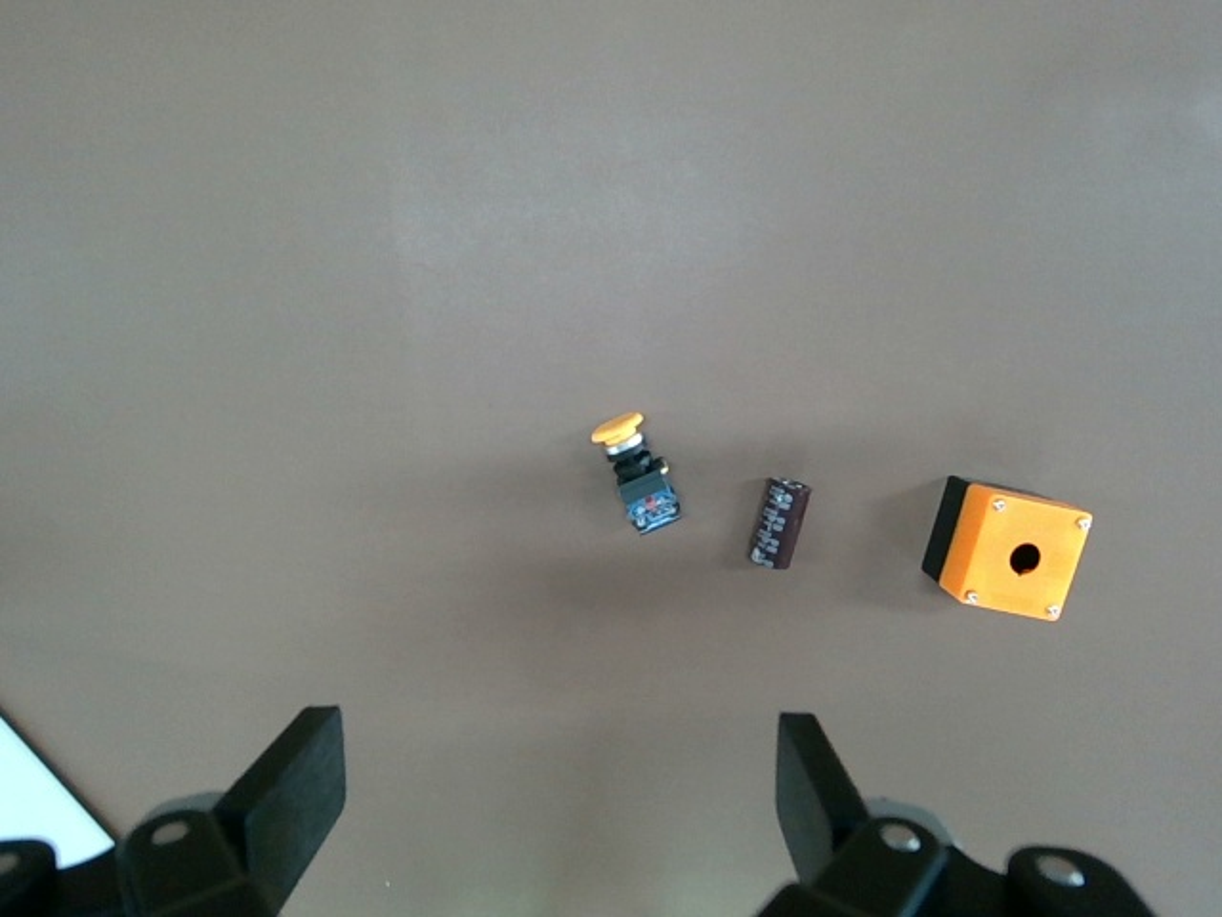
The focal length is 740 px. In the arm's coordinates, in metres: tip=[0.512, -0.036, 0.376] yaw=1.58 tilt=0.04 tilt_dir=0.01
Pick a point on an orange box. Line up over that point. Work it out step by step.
Orange box: at (1012, 551)
Going straight down, the gripper lands at: (595, 462)
Error right in the image ≈ 0.285 m
Error up in the image ≈ -0.058 m
Image right, in the arm's axes = (cos(yaw), sin(yaw)) = (cos(1.58), sin(1.58)) = (-0.009, 1.000)
Image up, in the arm's axes = (-sin(yaw), cos(yaw)) = (-1.000, -0.009)
Move = error right × image right + error up × image up = 0.285 × (-0.009, 1.000) + (-0.058) × (-1.000, -0.009) = (0.055, 0.286) m
Goal = tip + move = (0.512, -0.036) + (0.055, 0.286) = (0.567, 0.250) m
Distance to move = √(0.055² + 0.286²) = 0.291 m
Lined up before the move (within 0.02 m)? 0.291 ≥ 0.02, so no
